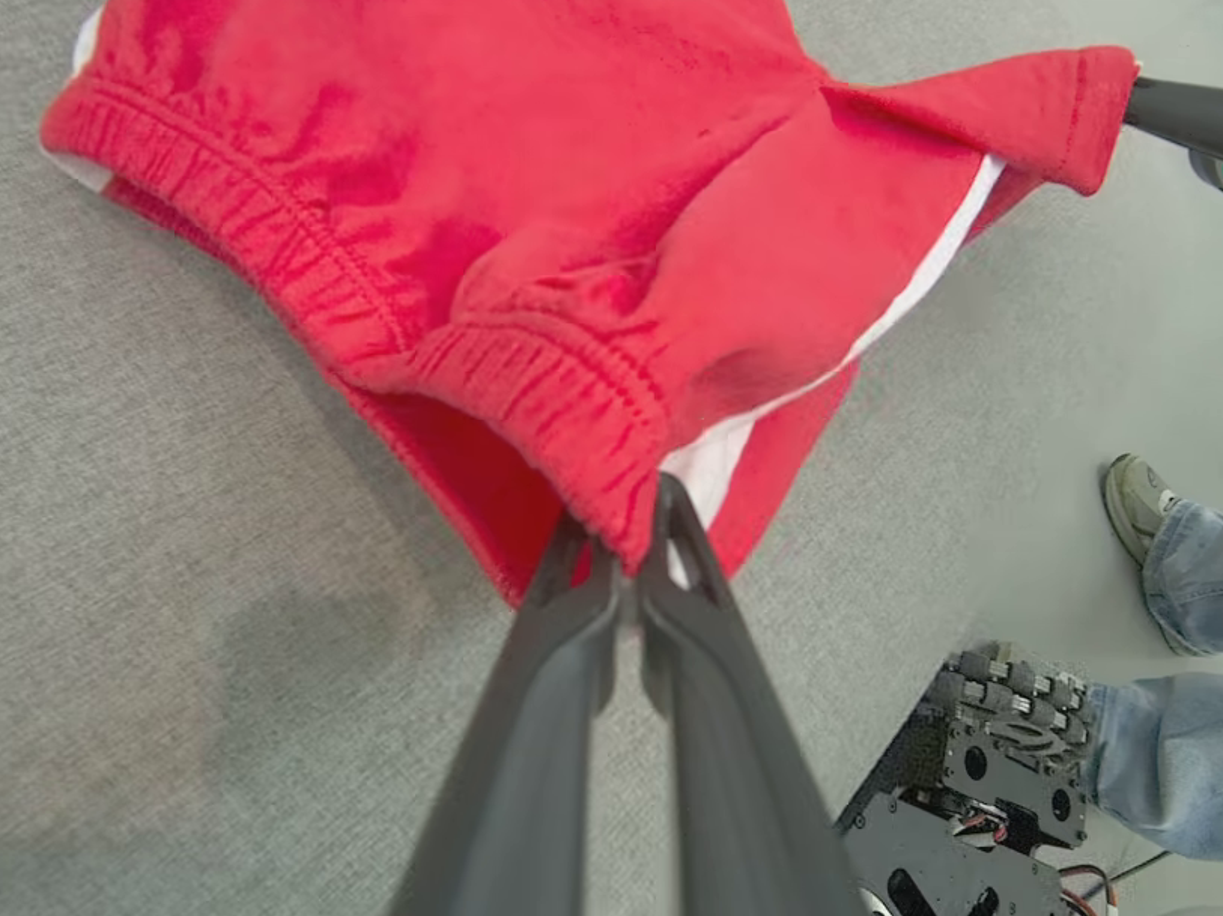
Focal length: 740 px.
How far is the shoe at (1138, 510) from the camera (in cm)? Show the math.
Actual size ≈ 10.8 cm
Opposite edges: (1103, 472), (1159, 533)
Size in the image = √((1159 - 1103)² + (533 - 472)²) = 83 px
Depth = focal length × actual size / size in the image = 740 × 10.8 / 83 = 96.3 cm
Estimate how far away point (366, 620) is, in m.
0.19
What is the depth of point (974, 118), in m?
0.24
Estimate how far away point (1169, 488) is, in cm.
104.6
